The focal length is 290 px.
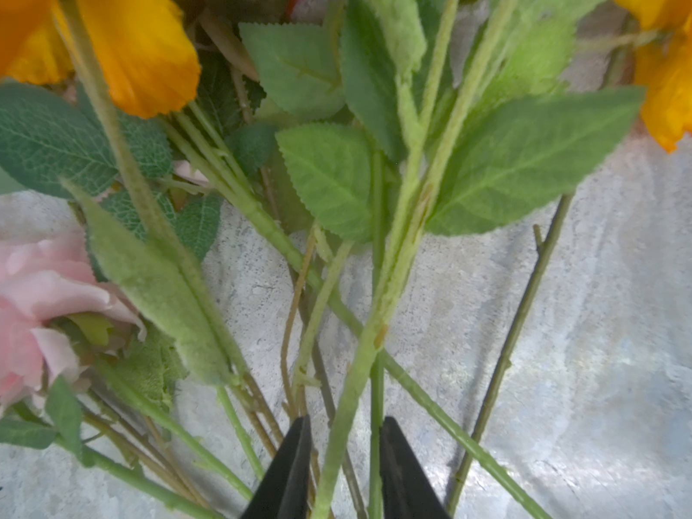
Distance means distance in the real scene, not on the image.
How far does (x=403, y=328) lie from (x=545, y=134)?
95 millimetres

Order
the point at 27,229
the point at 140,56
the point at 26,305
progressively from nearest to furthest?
the point at 140,56 < the point at 26,305 < the point at 27,229

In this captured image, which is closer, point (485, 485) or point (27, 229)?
point (485, 485)

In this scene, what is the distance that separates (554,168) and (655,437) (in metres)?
0.139

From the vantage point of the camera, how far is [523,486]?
131 mm

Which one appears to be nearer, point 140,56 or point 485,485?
point 140,56

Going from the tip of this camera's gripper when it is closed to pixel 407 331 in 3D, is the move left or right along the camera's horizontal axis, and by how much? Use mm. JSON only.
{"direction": "right", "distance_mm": 31}

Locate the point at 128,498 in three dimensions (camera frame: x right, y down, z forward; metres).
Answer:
(-0.124, 0.127, 0.161)

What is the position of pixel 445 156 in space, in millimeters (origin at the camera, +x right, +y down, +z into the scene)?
(27, -26, 78)

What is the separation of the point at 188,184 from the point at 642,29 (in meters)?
0.185

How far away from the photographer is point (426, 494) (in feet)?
0.202

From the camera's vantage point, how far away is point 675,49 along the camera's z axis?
0.107 m

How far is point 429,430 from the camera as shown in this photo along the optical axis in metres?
0.137

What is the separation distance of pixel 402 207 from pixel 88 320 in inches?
5.29

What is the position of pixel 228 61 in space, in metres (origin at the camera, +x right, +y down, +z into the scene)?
(-0.049, -0.077, 0.122)

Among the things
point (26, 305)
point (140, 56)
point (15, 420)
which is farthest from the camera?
point (15, 420)

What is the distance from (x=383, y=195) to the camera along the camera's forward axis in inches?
3.85

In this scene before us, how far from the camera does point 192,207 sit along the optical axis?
4.63 inches

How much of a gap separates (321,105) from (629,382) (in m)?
0.174

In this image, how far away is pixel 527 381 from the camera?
132mm

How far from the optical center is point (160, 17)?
0.078 metres

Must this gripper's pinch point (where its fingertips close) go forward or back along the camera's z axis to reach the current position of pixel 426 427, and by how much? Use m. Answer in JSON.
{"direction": "forward", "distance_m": 0.045}

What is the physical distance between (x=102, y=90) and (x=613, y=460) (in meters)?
0.227

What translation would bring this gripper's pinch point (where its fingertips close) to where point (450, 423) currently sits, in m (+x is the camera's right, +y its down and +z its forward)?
(0.048, 0.015, 0.035)

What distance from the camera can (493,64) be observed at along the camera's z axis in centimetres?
7.9

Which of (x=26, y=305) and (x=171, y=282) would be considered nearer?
(x=171, y=282)

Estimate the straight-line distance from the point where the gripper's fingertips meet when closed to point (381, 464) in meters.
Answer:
0.015
